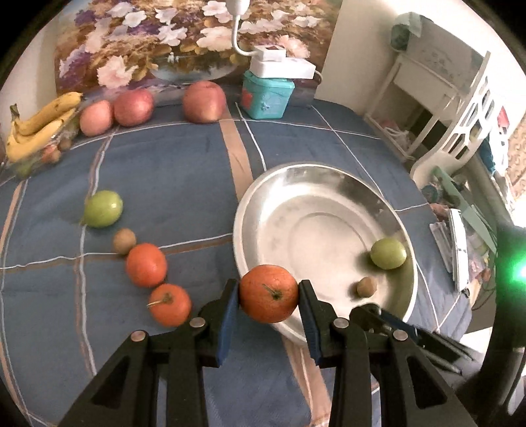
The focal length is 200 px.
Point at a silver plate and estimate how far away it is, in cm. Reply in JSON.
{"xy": [296, 183], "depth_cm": 24.7}
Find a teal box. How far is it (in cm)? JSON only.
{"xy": [267, 98], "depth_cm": 29.5}
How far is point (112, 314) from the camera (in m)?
0.134
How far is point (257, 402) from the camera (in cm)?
12.8
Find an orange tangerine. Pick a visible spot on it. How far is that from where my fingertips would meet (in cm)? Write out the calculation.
Where the fingertips would meet: at (265, 283), depth ≈ 13.1 cm
Orange tangerine: at (269, 294), depth ≈ 10.2 cm
Ahead = object depth - fingertip depth = 10.2 - 13.1 = -2.9 cm
Right of the fingertips ≈ 0.2 cm
Down from the fingertips ≈ -0.2 cm
Total distance = √(ahead² + right² + down²) = √((-2.9)² + 0.2² + (-0.2)²) = 2.9 cm
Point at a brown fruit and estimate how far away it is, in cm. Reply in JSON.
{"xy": [124, 240], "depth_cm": 15.6}
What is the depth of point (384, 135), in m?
0.471
